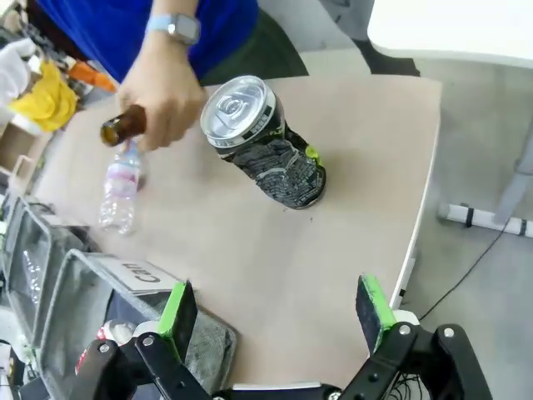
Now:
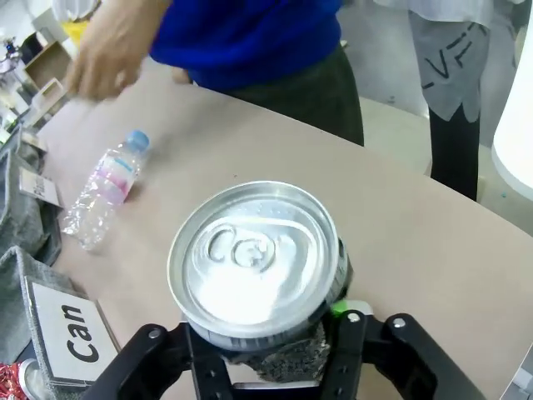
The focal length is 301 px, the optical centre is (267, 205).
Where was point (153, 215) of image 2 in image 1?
[162, 186]
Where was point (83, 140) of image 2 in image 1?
[81, 177]
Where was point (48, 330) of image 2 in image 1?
[119, 274]
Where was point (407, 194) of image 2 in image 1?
[315, 90]
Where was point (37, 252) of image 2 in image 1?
hidden
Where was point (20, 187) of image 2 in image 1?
[50, 224]
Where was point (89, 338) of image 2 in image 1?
[149, 274]
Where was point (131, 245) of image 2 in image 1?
[154, 212]
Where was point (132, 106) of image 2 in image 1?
hidden
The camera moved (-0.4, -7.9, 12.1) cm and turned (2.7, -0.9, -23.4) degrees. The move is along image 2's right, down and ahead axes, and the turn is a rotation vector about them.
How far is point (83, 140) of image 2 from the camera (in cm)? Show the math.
Match in image 1: (81, 177)
Lens distortion: too large to triangulate
Estimated depth: about 54.9 cm
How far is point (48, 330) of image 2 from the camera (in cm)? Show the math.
Match in image 1: (119, 274)
Lens distortion: too large to triangulate
Estimated depth: about 17.9 cm
